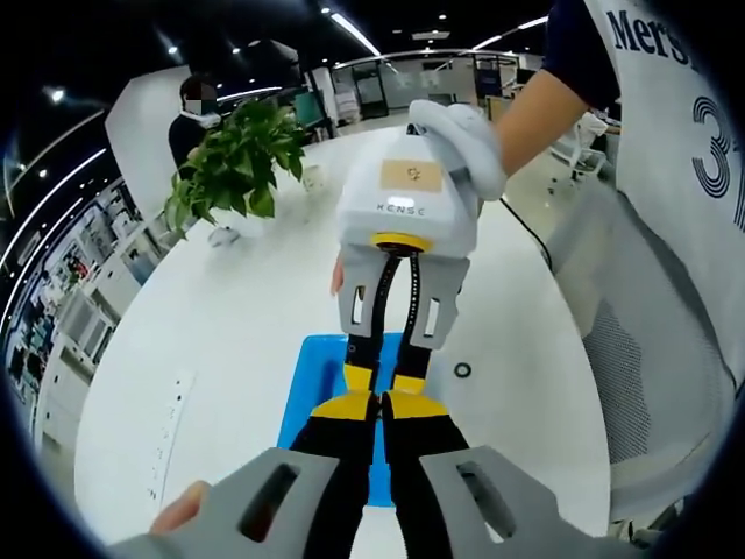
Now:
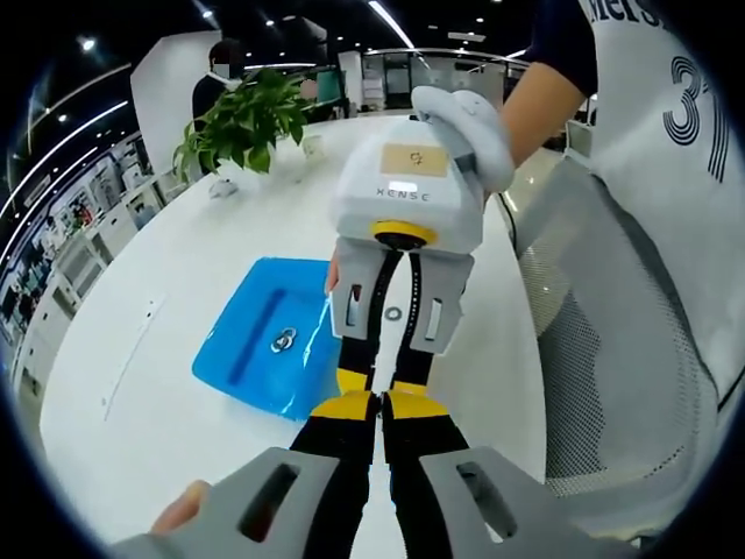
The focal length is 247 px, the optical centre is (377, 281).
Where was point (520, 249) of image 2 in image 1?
[556, 268]
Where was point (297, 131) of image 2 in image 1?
[296, 166]
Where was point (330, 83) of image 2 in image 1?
[309, 104]
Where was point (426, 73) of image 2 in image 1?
[396, 78]
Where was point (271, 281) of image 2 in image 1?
[322, 353]
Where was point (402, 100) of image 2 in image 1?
[376, 109]
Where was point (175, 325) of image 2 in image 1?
[216, 409]
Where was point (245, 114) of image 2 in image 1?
[238, 156]
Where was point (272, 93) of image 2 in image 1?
[263, 128]
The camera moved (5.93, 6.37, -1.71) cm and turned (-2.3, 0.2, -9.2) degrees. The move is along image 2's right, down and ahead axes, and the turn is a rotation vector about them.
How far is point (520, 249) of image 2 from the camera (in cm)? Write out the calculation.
In image 1: (556, 268)
Lens distortion: too large to triangulate
Depth ~ 36.1 cm
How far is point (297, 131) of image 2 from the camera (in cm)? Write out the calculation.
In image 1: (296, 166)
Lens distortion: too large to triangulate
Depth ~ 54.1 cm
